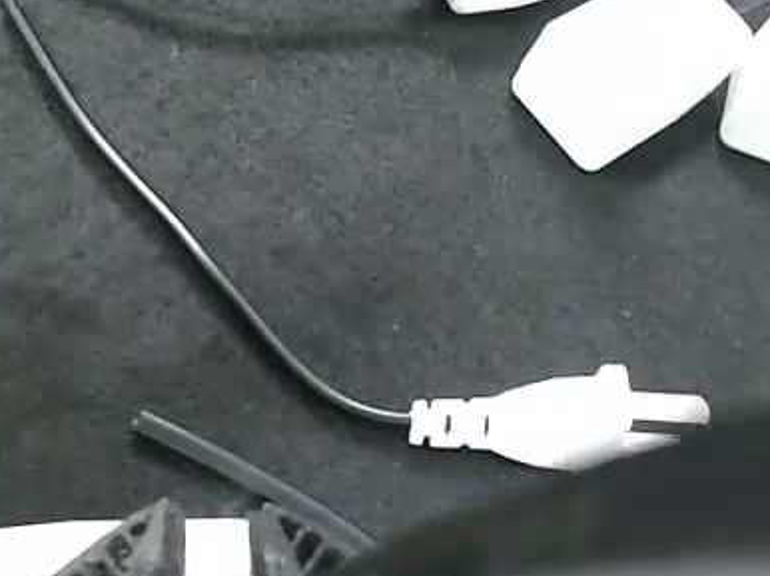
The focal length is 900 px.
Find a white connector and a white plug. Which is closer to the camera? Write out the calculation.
White connector: pixel (561, 421), depth ≈ 16.6 cm
White plug: pixel (631, 60), depth ≈ 19.4 cm
Depths: 16.6 < 19.4
Answer: white connector
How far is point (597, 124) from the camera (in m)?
0.199
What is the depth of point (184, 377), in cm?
17.3
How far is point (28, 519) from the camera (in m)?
0.160
